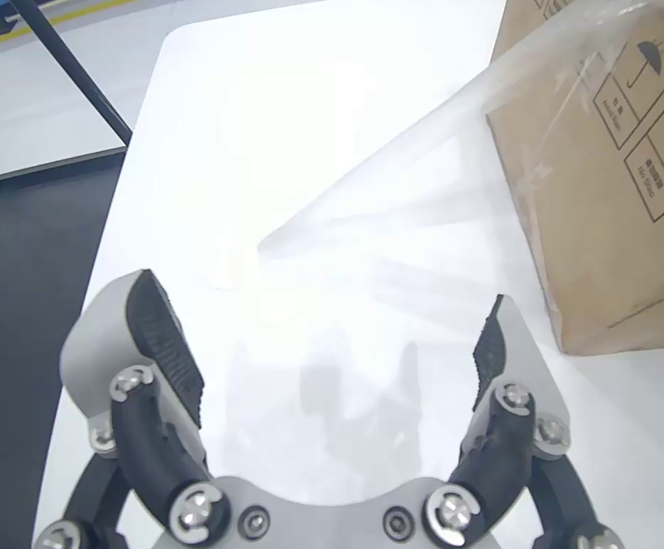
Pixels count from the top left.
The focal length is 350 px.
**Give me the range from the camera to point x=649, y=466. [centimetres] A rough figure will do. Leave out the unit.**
18

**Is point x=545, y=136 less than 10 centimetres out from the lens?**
no

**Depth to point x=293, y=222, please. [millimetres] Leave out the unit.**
284

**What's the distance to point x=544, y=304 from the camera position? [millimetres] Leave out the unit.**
228

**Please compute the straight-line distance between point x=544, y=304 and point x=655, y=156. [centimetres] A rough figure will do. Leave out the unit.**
12

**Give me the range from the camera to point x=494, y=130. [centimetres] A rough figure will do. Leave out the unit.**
29

